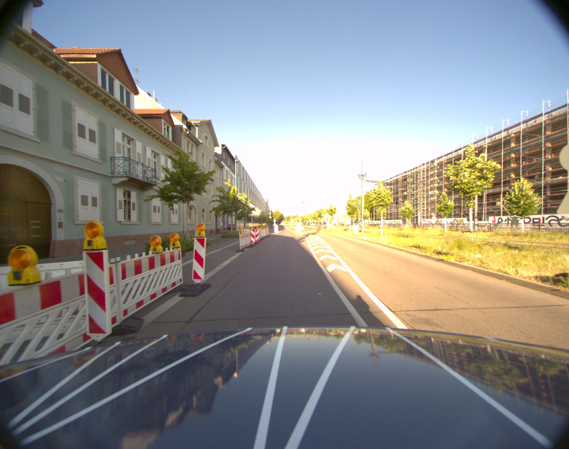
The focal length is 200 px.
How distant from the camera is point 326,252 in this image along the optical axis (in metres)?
11.0

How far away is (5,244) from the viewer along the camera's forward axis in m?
7.27

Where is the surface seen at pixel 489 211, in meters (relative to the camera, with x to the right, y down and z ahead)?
(45.04, -3.37, 44.14)

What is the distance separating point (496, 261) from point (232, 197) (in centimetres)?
2197

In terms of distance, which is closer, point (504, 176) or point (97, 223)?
point (97, 223)

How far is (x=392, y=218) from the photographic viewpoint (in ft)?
230

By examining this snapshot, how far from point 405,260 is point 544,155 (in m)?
50.3

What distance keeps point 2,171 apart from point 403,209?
48.7 meters

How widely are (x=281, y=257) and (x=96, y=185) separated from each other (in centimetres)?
1050

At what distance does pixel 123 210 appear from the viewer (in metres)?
12.8

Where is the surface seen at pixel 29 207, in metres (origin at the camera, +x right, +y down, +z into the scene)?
(-10.14, -0.78, 7.92)

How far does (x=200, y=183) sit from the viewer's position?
1242 centimetres

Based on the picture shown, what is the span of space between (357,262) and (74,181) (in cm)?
1350

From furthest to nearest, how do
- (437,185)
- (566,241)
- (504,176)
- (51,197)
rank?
(437,185) > (504,176) > (566,241) > (51,197)

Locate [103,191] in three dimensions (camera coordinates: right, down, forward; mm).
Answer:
(-10052, -1958, 11046)

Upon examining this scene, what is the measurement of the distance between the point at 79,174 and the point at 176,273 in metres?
9.51

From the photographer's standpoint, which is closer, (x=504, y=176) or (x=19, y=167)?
(x=19, y=167)

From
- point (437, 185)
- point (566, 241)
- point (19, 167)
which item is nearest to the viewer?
point (19, 167)

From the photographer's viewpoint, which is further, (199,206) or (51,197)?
(199,206)

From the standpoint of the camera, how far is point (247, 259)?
9.87m

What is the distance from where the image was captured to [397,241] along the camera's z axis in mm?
14094

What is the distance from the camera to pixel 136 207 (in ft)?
44.3

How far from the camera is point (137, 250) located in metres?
12.1
